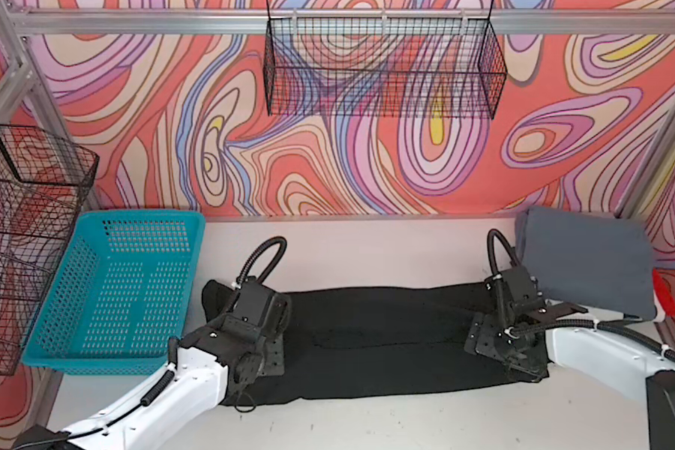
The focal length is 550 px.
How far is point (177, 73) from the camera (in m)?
1.024
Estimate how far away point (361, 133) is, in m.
1.132
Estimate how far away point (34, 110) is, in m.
1.025
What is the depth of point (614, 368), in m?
0.586
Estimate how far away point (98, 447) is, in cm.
45.9
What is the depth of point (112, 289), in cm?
111.2
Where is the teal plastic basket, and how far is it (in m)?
(114, 292), 1.112 m
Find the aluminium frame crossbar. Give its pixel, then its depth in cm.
(22, 20), 91.1 cm
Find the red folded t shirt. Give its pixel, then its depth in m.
(664, 292), 1.130 m
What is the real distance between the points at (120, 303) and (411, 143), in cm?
67.5
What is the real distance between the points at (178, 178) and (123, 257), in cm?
20.7
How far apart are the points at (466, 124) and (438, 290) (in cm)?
34.5
